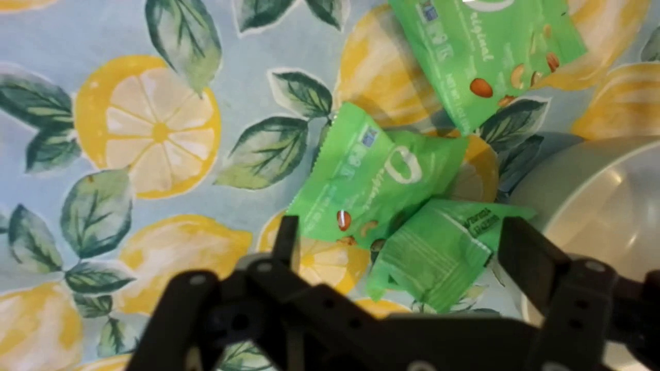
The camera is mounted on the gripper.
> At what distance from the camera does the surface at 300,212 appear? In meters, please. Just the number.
0.226
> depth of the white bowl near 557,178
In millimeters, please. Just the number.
210
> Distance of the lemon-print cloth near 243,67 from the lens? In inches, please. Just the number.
8.0
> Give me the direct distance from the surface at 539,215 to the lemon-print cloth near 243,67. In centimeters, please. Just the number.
17.6
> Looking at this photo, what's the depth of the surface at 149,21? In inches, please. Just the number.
7.4
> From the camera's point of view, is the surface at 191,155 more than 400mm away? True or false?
false
